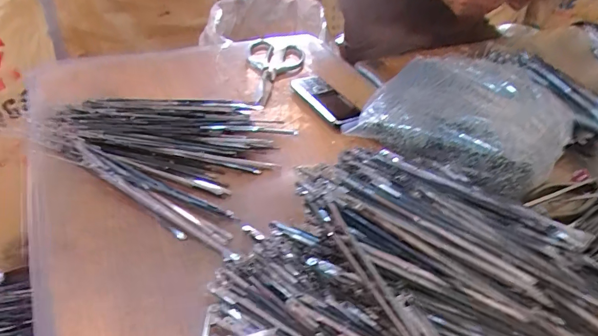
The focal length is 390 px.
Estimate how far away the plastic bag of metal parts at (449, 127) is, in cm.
51.5
